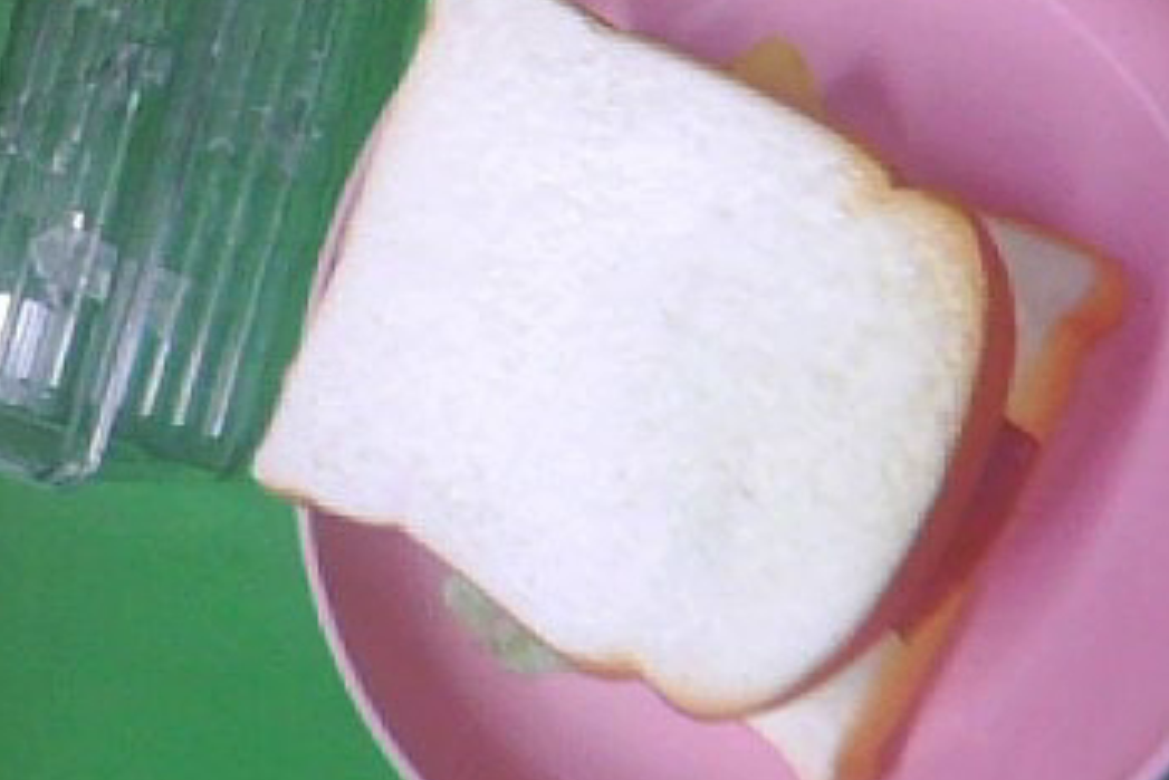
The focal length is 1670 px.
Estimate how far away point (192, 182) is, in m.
0.41
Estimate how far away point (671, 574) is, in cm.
27.9
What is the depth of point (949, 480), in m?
0.27
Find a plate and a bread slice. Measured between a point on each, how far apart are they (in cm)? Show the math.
Plate: pixel (1003, 35), depth ≈ 31.0 cm
Bread slice: pixel (644, 353), depth ≈ 28.3 cm
Difference across the image ≈ 8.8 cm
Depth difference = 31.0 - 28.3 = 2.7 cm
Straight-line distance = √(difference across the image² + depth difference²) = √(8.8² + 2.7²) = 9.2 cm
